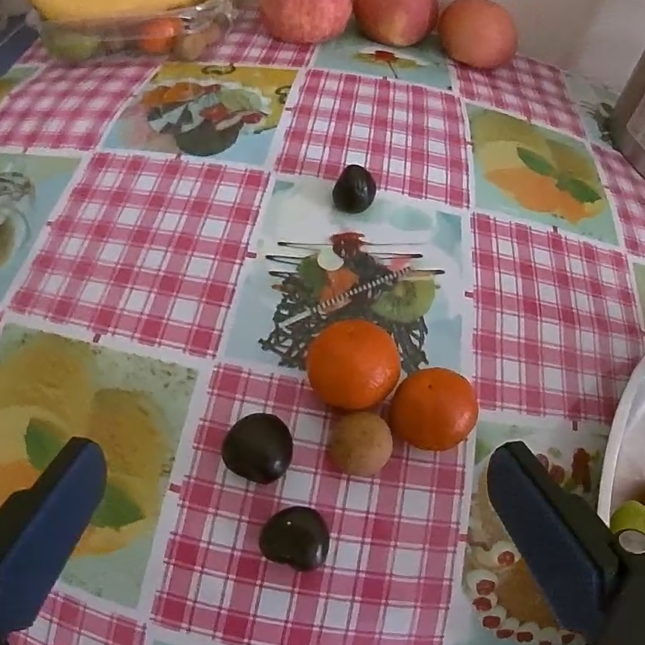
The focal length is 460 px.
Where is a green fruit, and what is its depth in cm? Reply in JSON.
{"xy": [631, 514], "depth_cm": 15.3}
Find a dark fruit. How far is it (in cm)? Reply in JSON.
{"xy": [257, 446], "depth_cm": 17.3}
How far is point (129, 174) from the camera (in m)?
0.269
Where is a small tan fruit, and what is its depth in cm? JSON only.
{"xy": [361, 440], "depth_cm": 17.5}
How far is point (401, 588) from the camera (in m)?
0.164
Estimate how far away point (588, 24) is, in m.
0.330
